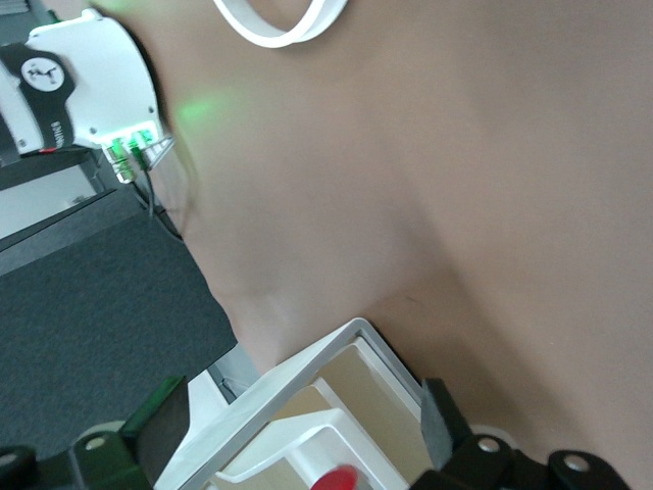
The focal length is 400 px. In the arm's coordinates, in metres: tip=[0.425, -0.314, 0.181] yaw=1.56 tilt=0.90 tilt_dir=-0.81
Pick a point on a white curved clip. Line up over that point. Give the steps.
White curved clip: pixel (302, 31)
Spot straight below the gripper: (495, 211)
Offset right in the image ≈ -0.157 m
Offset up in the image ≈ 0.100 m
Image right, in the arm's axes = (cos(yaw), sin(yaw)) = (cos(1.56), sin(1.56)) = (0.011, 1.000)
Image up, in the arm's axes = (-sin(yaw), cos(yaw)) = (-1.000, 0.011)
Move = offset right × image right + offset up × image up = -0.157 × (0.011, 1.000) + 0.100 × (-1.000, 0.011) = (-0.102, -0.156) m
New position = tip + move = (0.425, -0.314) + (-0.102, -0.156) = (0.323, -0.470) m
Length of the move = √((-0.102)² + (-0.156)²) = 0.186 m
Lined up before moving (within 0.02 m)? 0.186 ≥ 0.02, so no
